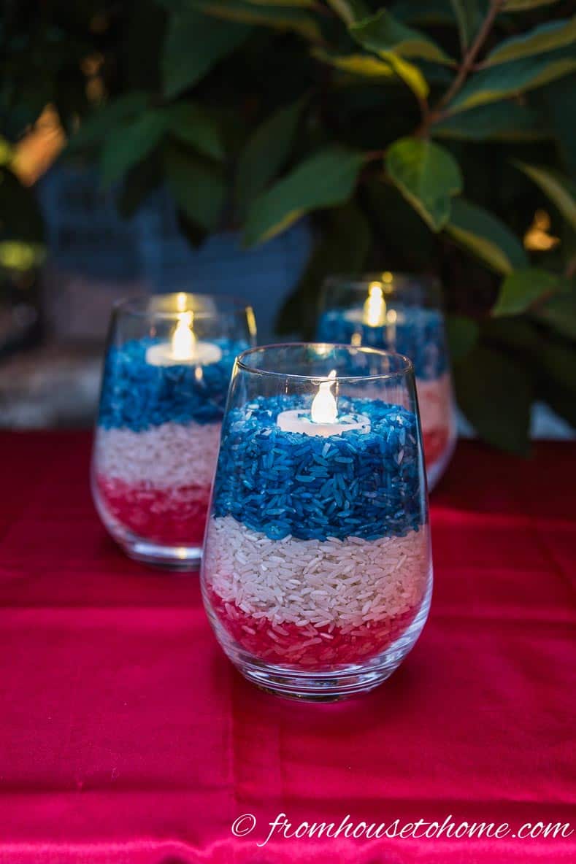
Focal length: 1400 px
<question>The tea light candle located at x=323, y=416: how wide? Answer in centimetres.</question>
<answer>3.6 centimetres</answer>
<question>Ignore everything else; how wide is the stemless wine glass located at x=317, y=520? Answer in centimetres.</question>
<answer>About 8.6 centimetres, judging by the image.</answer>
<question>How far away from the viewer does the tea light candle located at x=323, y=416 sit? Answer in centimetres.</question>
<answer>It's 55.6 centimetres away.</answer>
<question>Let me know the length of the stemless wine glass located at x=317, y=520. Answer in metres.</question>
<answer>My estimate is 0.140 metres.</answer>
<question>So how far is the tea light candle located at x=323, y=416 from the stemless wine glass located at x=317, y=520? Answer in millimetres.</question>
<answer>My estimate is 45 millimetres.</answer>
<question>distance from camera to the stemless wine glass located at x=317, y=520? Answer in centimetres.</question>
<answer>The stemless wine glass located at x=317, y=520 sits about 53.6 centimetres away.</answer>
